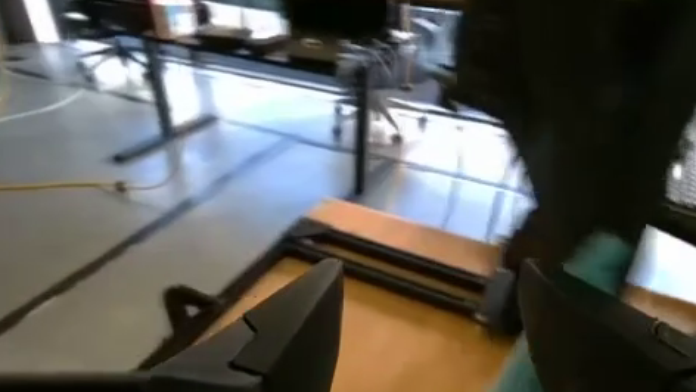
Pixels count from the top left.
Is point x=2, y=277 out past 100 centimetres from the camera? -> yes
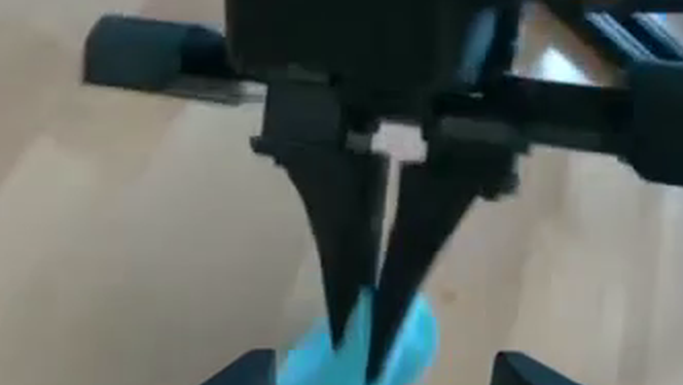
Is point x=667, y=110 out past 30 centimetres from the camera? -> no
